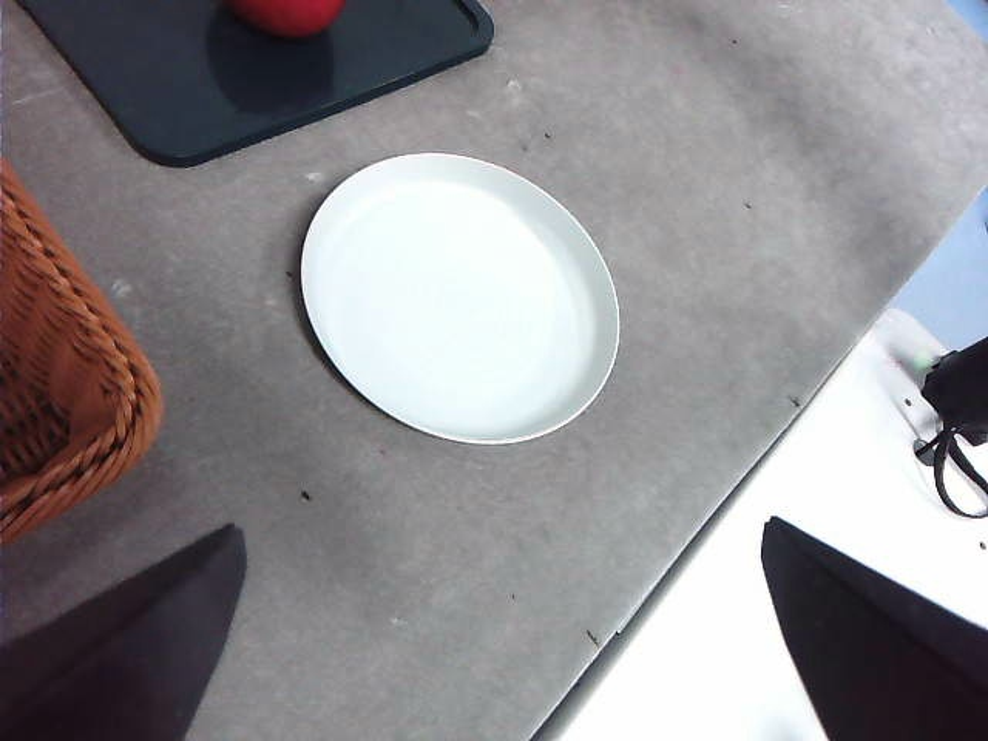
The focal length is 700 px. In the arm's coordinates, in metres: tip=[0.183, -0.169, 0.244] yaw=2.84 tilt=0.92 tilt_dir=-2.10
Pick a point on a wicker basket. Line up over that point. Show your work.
Wicker basket: at (81, 392)
Where the gripper would land: (359, 689)
Offset right in the image ≈ -0.129 m
Offset up in the image ≈ 0.100 m
Image right, in the arm's axes = (cos(yaw), sin(yaw)) = (cos(2.84), sin(2.84)) = (-0.955, 0.297)
Image up, in the arm's axes = (-sin(yaw), cos(yaw)) = (-0.297, -0.955)
Move = offset right * image right + offset up * image up = -0.129 * (-0.955, 0.297) + 0.100 * (-0.297, -0.955) = (0.093, -0.134) m
New position = tip + move = (0.183, -0.169) + (0.093, -0.134) = (0.276, -0.303) m
Distance to move = sqrt(0.093^2 + (-0.134)^2) = 0.163 m
Lined up already (within 0.02 m)? 0.163 >= 0.02, so no
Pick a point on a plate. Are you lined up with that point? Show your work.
Plate: at (460, 300)
Where the gripper would land: (359, 689)
Offset right in the image ≈ 0.035 m
Offset up in the image ≈ 0.207 m
Image right, in the arm's axes = (cos(yaw), sin(yaw)) = (cos(2.84), sin(2.84)) = (-0.955, 0.297)
Image up, in the arm's axes = (-sin(yaw), cos(yaw)) = (-0.297, -0.955)
Move = offset right * image right + offset up * image up = 0.035 * (-0.955, 0.297) + 0.207 * (-0.297, -0.955) = (-0.095, -0.187) m
New position = tip + move = (0.183, -0.169) + (-0.095, -0.187) = (0.088, -0.356) m
Distance to move = sqrt((-0.095)^2 + (-0.187)^2) = 0.210 m
Lined up (within 0.02 m)? 0.210 >= 0.02, so no
